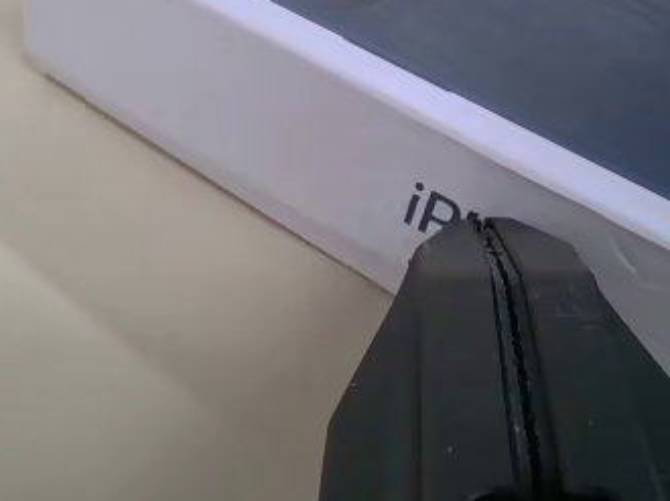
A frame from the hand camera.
closer one (pixel <112, 193>, pixel <593, 183>)	Pixel <593, 183>
measured depth of pixel <55, 368>	10.3 cm
range to pixel <21, 238>	11.7 cm
pixel <650, 47> camera range	13.3 cm
Distance (pixel <591, 183>, pixel <55, 368>)	6.9 cm
pixel <591, 183> depth from viewpoint	9.6 cm
depth reading for pixel <445, 240>	8.9 cm
